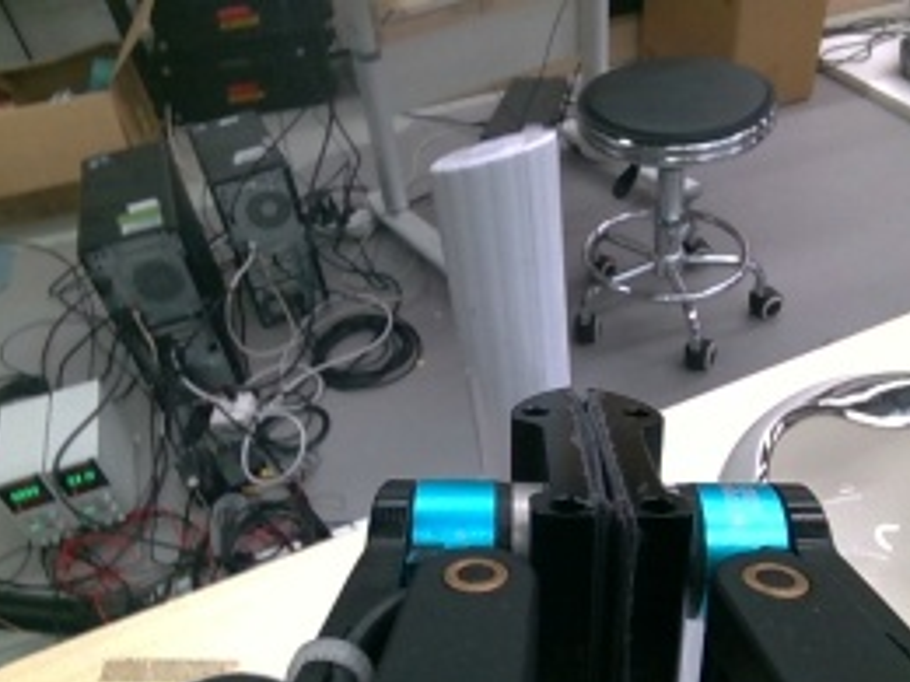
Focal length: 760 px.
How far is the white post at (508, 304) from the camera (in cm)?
13.2
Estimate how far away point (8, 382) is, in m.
1.616
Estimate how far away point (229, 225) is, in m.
1.481
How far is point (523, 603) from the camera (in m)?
0.068
